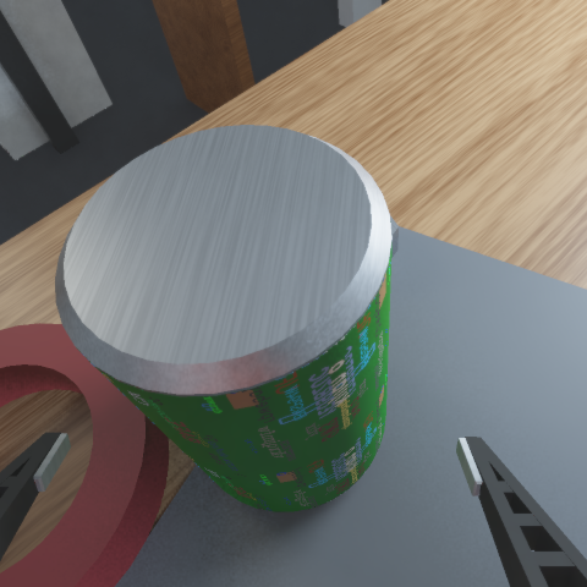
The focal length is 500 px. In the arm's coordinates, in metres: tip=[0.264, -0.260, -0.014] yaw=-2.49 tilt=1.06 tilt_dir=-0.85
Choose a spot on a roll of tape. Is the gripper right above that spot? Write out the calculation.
Roll of tape: pixel (113, 473)
Where the gripper would land if it went straight down: (295, 495)
Error right in the image ≈ -0.058 m
Error up in the image ≈ 0.003 m
Image right, in the arm's axes = (cos(yaw), sin(yaw)) = (cos(-2.49), sin(-2.49)) = (-0.795, -0.606)
Image up, in the arm's axes = (-sin(yaw), cos(yaw)) = (0.606, -0.795)
Move = error right · image right + error up · image up = -0.058 · (-0.795, -0.606) + 0.003 · (0.606, -0.795) = (0.048, 0.033) m
New position = tip + move = (0.264, -0.260) + (0.048, 0.033) = (0.312, -0.227) m
Distance to move = √(0.048² + 0.033²) = 0.058 m
Lined up (within 0.02 m)? 0.058 ≥ 0.02, so no
